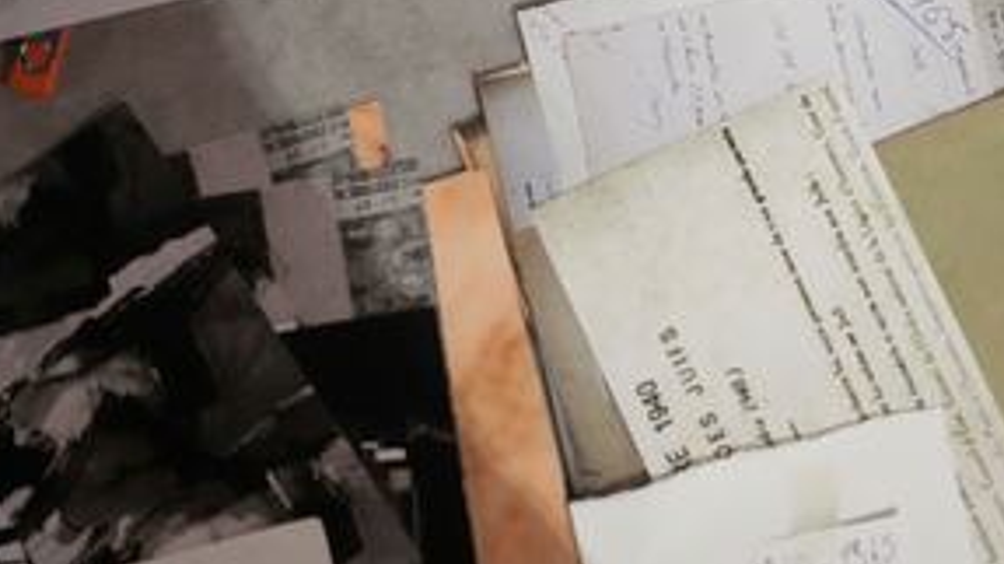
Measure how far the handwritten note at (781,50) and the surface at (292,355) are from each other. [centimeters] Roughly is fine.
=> 22cm
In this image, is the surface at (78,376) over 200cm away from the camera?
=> no
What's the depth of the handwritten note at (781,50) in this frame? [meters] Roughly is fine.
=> 0.90m
